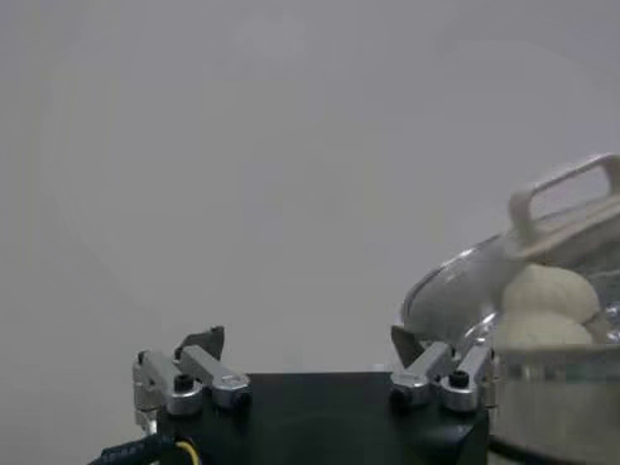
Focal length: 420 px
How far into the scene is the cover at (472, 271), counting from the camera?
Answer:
41.4 cm
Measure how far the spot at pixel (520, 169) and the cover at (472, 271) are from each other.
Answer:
33.6 cm
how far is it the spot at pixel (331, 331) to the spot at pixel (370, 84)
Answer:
37.5 cm
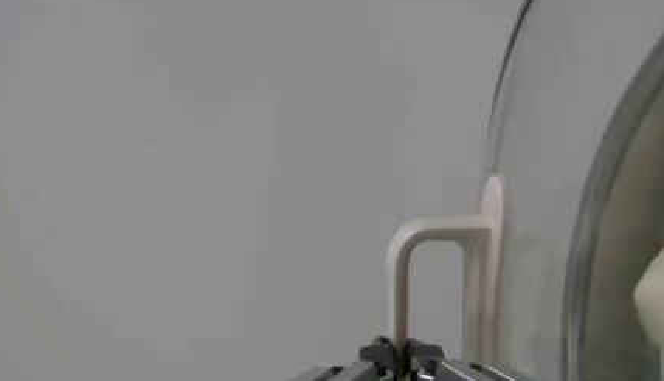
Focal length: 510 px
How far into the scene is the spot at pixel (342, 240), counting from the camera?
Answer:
56.6 cm
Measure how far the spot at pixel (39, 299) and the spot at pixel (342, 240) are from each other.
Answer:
35.6 cm
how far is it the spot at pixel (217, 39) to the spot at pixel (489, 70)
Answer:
30.3 cm
